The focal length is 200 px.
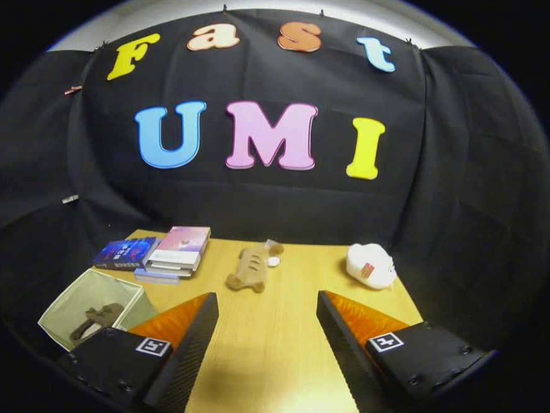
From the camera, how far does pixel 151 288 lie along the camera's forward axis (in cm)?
52.1

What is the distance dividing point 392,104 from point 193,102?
2.786 ft

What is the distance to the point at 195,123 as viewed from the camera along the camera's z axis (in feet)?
2.354

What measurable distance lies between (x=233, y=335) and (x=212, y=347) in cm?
6.6

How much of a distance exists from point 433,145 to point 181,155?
45.64 inches

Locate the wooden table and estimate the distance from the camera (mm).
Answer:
(269,363), 317 mm

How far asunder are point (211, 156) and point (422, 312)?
1324mm

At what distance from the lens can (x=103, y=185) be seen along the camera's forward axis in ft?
2.645

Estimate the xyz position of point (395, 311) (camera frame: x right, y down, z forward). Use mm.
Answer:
(355, 342, 443)

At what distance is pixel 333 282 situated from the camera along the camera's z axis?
0.601 meters

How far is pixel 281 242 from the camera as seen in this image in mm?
942

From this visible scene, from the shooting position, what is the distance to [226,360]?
1.045 feet

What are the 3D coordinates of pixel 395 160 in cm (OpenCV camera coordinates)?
(55.2, -24.4, 80.2)

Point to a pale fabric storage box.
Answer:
(113, 285)

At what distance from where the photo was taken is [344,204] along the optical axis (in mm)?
878

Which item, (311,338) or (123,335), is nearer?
(123,335)

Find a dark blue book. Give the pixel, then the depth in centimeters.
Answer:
[125, 252], 60.2 centimeters

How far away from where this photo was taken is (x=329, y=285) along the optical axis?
589 millimetres

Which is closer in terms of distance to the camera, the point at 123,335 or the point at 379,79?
the point at 123,335

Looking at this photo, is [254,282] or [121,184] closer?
[254,282]
